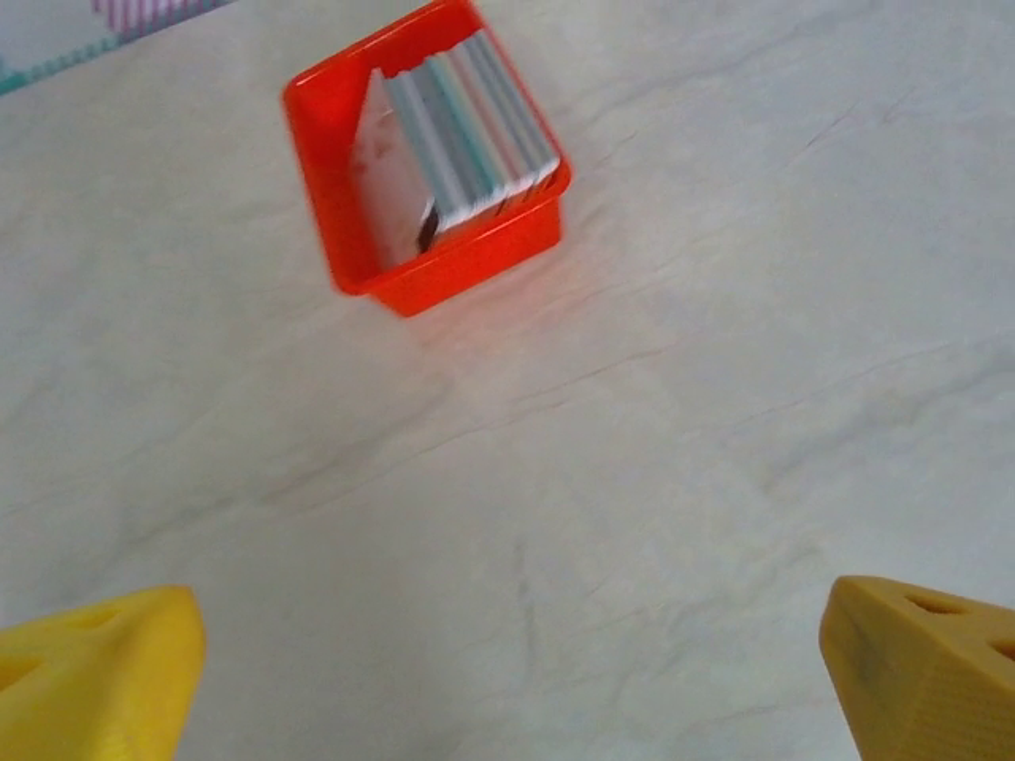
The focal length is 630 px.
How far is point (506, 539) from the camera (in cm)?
21.5
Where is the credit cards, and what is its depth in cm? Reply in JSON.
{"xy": [468, 135], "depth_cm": 23.5}
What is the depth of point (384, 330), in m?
0.264
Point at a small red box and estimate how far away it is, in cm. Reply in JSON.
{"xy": [341, 200], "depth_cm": 27.3}
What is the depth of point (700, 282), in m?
0.234
